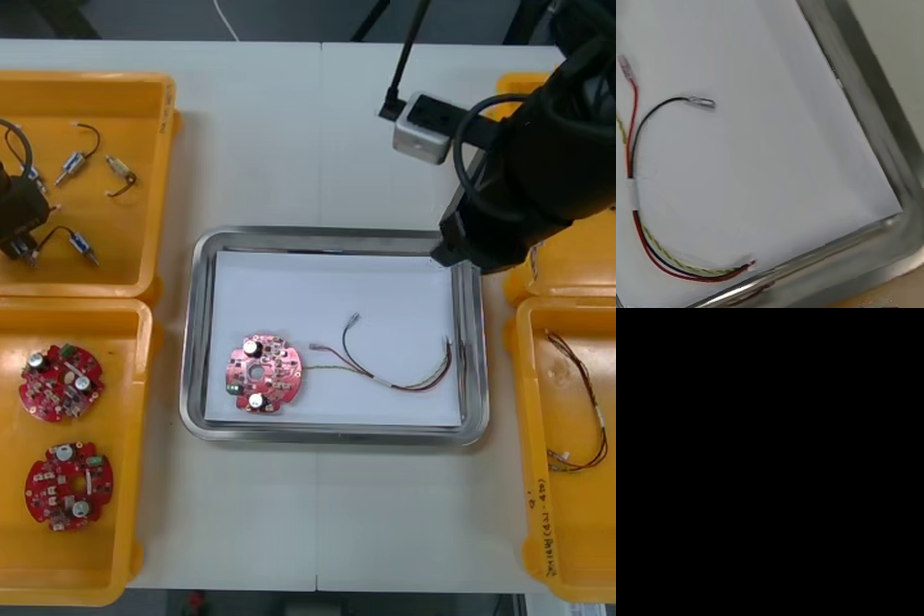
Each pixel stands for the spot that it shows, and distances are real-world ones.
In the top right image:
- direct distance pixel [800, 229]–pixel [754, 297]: 5.6 cm
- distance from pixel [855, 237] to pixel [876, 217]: 1.9 cm
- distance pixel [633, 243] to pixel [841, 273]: 14.8 cm
